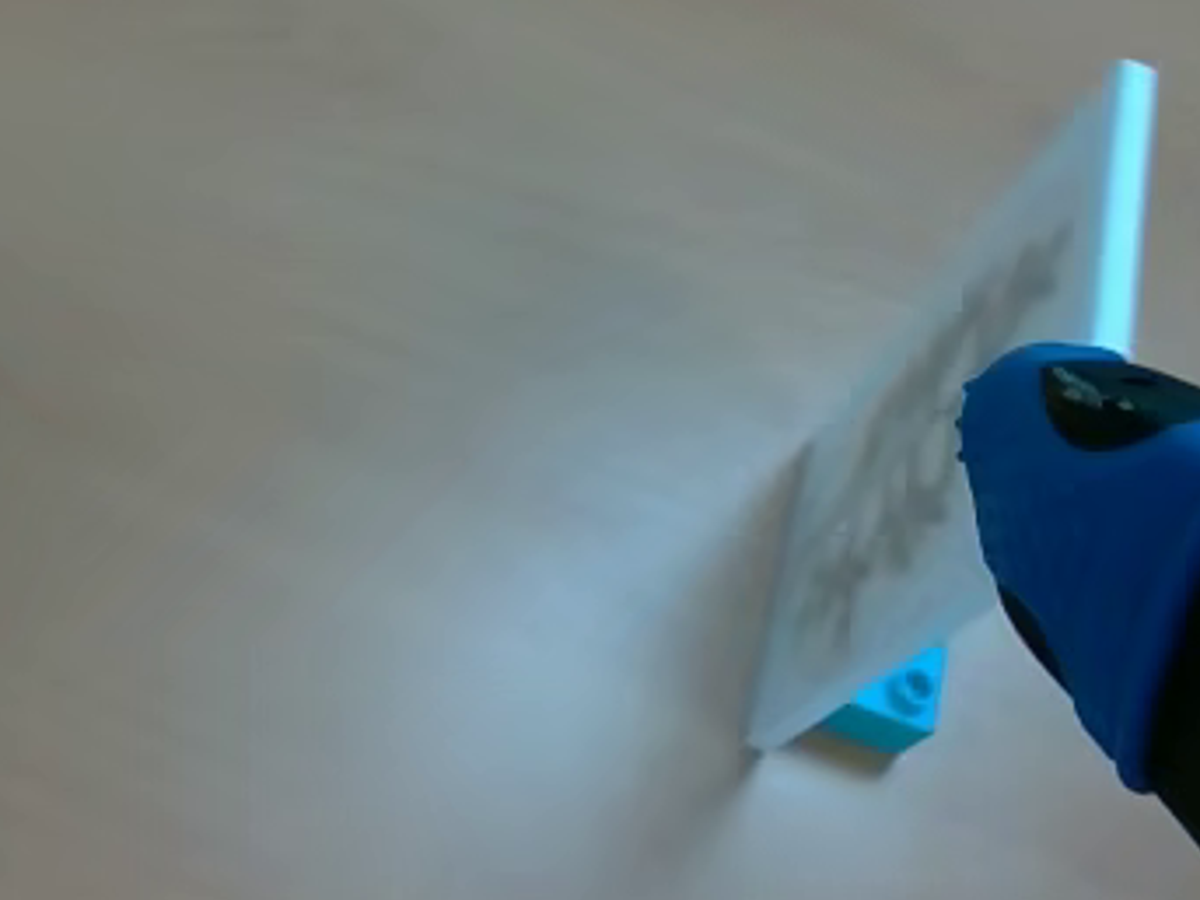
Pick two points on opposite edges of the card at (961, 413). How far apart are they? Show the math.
Actual size ~ 15.8 cm
Opposite edges: (786, 741), (1146, 68)
Apparent size = sqrt((1146 - 786)**2 + (741 - 68)**2) = 763 px
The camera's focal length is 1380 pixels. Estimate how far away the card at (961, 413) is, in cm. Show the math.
Depth = focal length * actual size / apparent size = 1380 * 15.8 / 763 = 28.6 cm
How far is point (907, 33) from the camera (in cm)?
45.7
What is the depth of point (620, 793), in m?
0.310
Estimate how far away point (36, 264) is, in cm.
35.3
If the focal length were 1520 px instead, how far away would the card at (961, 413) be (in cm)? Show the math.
Depth = focal length * actual size / apparent size = 1520 * 15.8 / 763 = 31.5 cm
